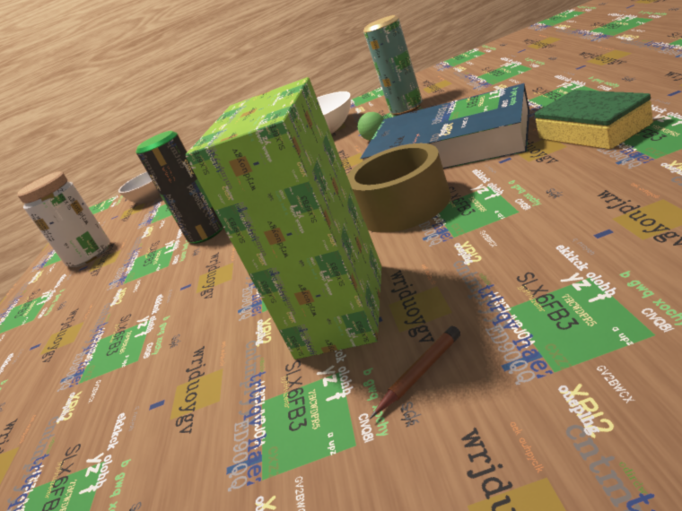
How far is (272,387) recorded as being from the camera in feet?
1.278

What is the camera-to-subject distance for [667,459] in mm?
248

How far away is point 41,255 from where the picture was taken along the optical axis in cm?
87.8

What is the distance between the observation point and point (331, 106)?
3.014 feet

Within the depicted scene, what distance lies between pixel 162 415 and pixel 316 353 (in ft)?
0.415

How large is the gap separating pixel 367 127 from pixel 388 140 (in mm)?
107

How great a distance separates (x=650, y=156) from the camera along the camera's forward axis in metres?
0.471

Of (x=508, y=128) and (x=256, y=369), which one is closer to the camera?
(x=256, y=369)

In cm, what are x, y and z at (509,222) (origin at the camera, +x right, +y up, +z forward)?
(14.4, 2.8, 46.2)

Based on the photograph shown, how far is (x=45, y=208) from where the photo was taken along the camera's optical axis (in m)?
0.715

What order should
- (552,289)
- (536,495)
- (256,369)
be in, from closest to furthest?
(536,495) < (552,289) < (256,369)

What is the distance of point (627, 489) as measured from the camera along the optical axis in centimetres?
24.3

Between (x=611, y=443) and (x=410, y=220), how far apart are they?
0.933 feet

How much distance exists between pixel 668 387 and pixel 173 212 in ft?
1.780

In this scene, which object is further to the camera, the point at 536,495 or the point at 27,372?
the point at 27,372

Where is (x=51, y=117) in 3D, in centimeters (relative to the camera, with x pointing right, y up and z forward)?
(-138.8, 66.1, 256.4)

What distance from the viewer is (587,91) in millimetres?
559
